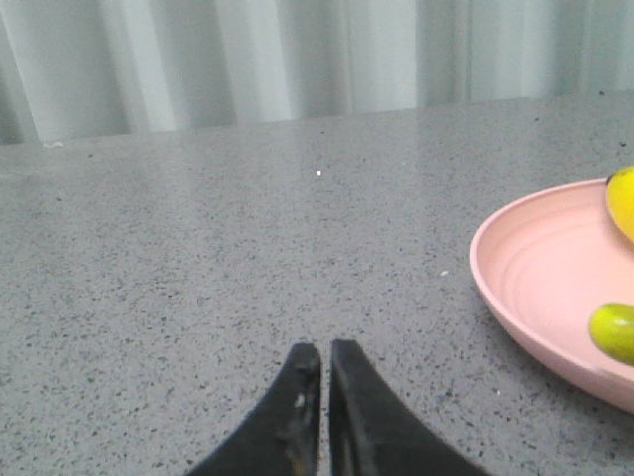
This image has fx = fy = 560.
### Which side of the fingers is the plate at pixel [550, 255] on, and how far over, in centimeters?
Right: 12.4 centimeters.

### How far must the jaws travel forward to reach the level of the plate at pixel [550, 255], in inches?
6.9 inches.

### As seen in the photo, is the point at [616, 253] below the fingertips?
No.

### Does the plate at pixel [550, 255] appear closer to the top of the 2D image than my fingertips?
Yes.

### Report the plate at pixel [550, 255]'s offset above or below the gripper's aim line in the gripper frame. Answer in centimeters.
Down: 3.5 centimeters.

